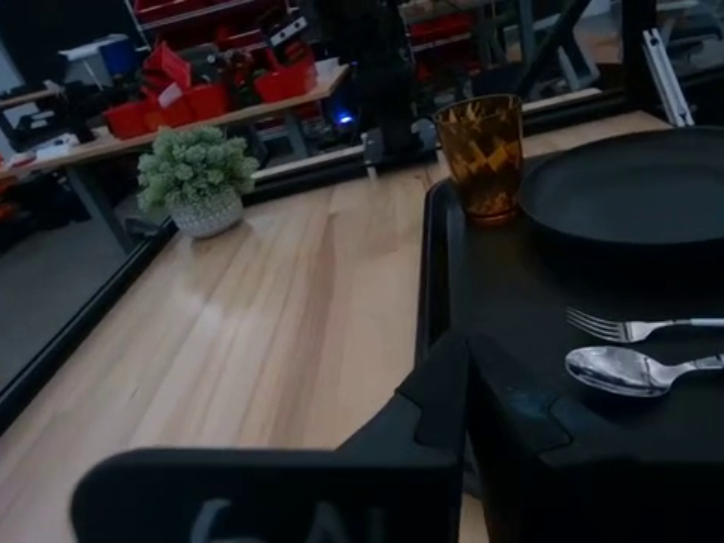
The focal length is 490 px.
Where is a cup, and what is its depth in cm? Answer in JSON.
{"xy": [478, 122], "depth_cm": 46.9}
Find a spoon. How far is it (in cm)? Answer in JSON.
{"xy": [616, 370], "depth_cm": 29.6}
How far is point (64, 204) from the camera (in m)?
3.782
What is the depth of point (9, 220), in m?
3.695
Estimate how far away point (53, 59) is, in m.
3.821
